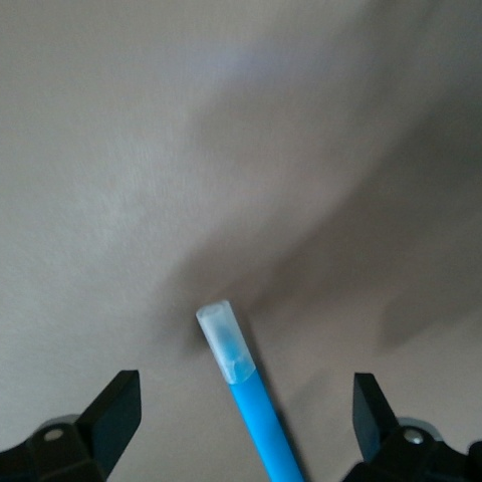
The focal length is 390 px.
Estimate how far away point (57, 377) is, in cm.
19.1
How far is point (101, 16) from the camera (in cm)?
14.8
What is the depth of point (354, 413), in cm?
14.5
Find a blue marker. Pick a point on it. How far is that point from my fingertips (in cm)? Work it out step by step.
Where the fingertips would meet: pixel (251, 384), depth ≈ 16.4 cm
Blue marker: pixel (254, 402), depth ≈ 18.1 cm
Ahead = object depth - fingertip depth = 18.1 - 16.4 = 1.7 cm
Right of the fingertips ≈ 0.0 cm
Down from the fingertips ≈ 1.5 cm
Straight-line distance = sqrt(ahead^2 + right^2 + down^2) = sqrt(1.7^2 + 0.0^2 + 1.5^2) = 2.3 cm
